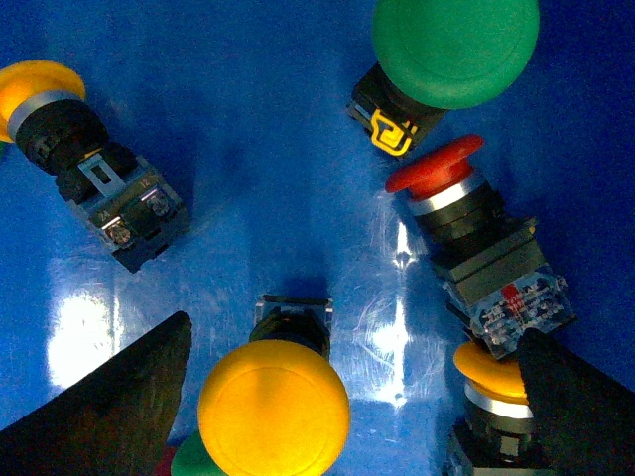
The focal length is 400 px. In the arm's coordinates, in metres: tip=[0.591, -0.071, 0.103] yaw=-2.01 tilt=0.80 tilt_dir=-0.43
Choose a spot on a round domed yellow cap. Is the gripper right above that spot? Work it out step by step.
Round domed yellow cap: pixel (497, 379)
Where the gripper would land: (335, 337)
Gap right in the picture ~ 0.054 m
Gap up in the picture ~ -0.014 m
Picture right, in the arm's axes = (cos(yaw), sin(yaw)) = (cos(-2.01), sin(-2.01)) = (-0.425, -0.905)
Picture up, in the arm's axes = (-sin(yaw), cos(yaw)) = (0.905, -0.425)
Move = gap right * picture right + gap up * picture up = 0.054 * (-0.425, -0.905) + (-0.014) * (0.905, -0.425) = (-0.036, -0.043) m
New position = tip + move = (0.591, -0.071) + (-0.036, -0.043) = (0.555, -0.114) m
Length of the move = sqrt((-0.036)**2 + (-0.043)**2) = 0.056 m
Lined up (within 0.02 m)? 0.056 >= 0.02, so no
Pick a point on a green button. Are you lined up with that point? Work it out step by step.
Green button: pixel (452, 54)
Where the gripper would land: (335, 337)
Gap right in the picture ~ 0.020 m
Gap up in the picture ~ 0.059 m
Picture right, in the arm's axes = (cos(yaw), sin(yaw)) = (cos(-2.01), sin(-2.01)) = (-0.425, -0.905)
Picture up, in the arm's axes = (-sin(yaw), cos(yaw)) = (0.905, -0.425)
Move = gap right * picture right + gap up * picture up = 0.020 * (-0.425, -0.905) + 0.059 * (0.905, -0.425) = (0.045, -0.043) m
New position = tip + move = (0.591, -0.071) + (0.045, -0.043) = (0.636, -0.114) m
Length of the move = sqrt(0.045**2 + (-0.043)**2) = 0.062 m
Lined up (within 0.02 m)? 0.062 >= 0.02, so no
